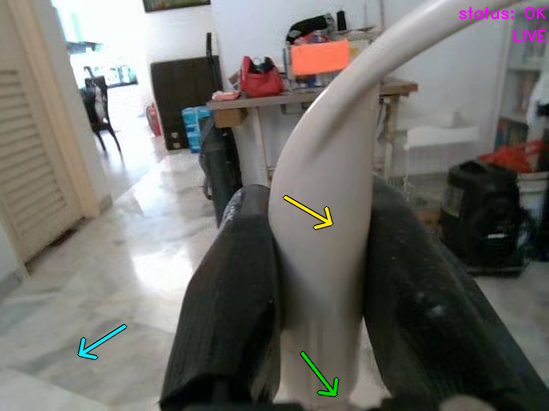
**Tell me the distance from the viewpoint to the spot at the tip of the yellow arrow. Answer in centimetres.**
6.4

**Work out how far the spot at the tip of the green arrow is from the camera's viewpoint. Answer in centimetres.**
8.9

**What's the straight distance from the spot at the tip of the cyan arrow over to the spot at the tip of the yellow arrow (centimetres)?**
133.8

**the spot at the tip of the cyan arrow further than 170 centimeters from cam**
No.

